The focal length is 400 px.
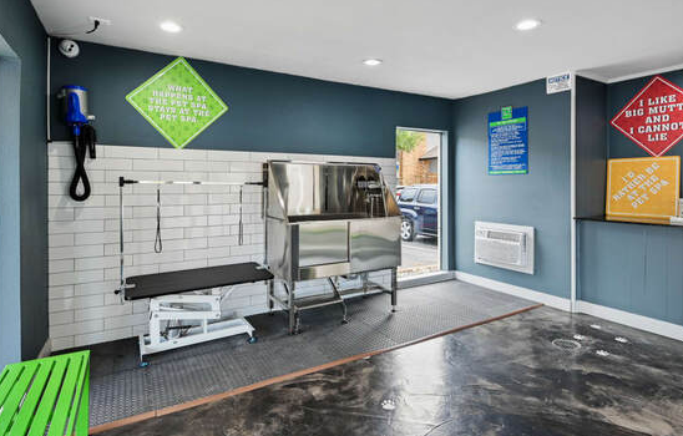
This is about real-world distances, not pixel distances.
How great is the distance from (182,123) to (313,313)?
2.26 metres

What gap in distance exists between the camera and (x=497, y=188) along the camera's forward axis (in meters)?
4.93

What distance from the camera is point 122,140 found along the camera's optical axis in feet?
11.0

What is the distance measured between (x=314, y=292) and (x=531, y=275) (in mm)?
2502

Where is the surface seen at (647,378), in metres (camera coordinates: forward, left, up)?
(2.78, -2.13, -1.12)

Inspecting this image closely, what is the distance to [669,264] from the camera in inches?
141

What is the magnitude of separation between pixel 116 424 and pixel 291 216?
2354 millimetres

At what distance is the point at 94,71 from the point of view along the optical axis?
3.26 meters

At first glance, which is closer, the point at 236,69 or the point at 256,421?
the point at 256,421

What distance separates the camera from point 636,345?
3.33 m

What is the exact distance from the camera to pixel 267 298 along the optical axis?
13.4ft

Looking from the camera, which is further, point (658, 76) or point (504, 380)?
point (658, 76)

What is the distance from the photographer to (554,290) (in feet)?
14.3

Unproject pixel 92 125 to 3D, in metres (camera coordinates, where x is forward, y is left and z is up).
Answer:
(3.26, 2.05, 0.76)

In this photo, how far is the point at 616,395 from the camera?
100 inches

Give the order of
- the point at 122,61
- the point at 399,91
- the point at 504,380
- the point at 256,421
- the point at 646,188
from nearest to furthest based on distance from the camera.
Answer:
the point at 256,421 → the point at 504,380 → the point at 122,61 → the point at 646,188 → the point at 399,91

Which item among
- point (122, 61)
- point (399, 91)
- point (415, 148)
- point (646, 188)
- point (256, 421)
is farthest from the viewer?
point (415, 148)

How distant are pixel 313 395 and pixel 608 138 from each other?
4.07 meters

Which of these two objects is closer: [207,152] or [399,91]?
[207,152]

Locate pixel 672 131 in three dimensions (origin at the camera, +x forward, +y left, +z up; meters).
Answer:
(3.81, -3.17, 0.83)

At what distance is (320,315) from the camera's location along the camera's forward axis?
410 cm

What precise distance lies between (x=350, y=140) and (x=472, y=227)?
80.1 inches

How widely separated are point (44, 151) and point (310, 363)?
258cm
